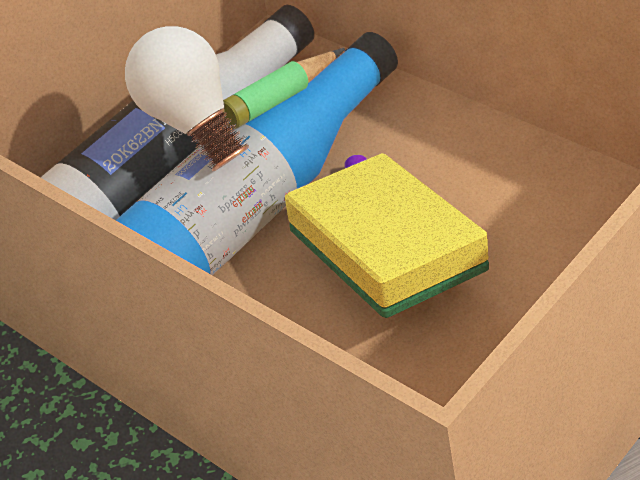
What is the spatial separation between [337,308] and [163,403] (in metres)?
0.119

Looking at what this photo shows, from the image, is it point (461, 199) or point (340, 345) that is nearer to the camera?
point (340, 345)

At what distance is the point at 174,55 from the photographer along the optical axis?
28.94 inches

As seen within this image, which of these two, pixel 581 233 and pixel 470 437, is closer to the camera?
pixel 470 437

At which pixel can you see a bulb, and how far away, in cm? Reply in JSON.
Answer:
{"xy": [183, 89], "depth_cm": 73.8}

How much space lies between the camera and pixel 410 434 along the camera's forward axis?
52.4 cm

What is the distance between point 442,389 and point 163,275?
195 millimetres

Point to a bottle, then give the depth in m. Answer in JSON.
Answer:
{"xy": [264, 171], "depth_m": 0.780}

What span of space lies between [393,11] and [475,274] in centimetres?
21.2

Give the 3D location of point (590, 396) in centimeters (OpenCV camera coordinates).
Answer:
(11.9, 6.9, 60.3)

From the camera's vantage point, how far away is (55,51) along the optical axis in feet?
2.685

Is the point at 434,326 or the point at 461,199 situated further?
the point at 461,199

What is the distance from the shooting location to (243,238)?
0.780 meters

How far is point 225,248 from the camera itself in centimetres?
77.0

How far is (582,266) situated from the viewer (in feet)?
1.773

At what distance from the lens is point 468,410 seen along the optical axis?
507 millimetres

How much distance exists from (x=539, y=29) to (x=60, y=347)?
32.4 cm

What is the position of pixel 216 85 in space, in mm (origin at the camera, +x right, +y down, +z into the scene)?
(-57, -85, 752)

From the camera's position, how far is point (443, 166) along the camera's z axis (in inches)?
32.63
